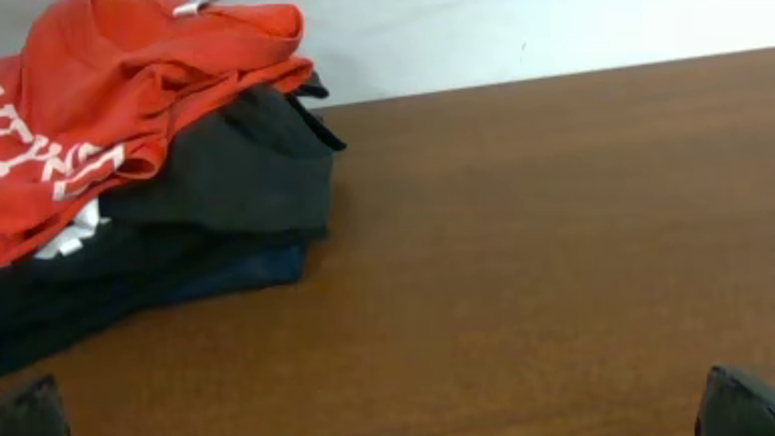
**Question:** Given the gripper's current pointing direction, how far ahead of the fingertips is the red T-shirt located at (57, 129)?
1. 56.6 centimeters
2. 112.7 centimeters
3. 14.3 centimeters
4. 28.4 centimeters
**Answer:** 4

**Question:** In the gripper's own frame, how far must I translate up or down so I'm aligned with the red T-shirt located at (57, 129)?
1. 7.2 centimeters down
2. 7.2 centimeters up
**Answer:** 1

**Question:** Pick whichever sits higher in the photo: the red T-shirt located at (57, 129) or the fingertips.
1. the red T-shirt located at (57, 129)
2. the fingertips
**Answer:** 1

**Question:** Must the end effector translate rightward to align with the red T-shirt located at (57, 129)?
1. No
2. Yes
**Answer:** 1

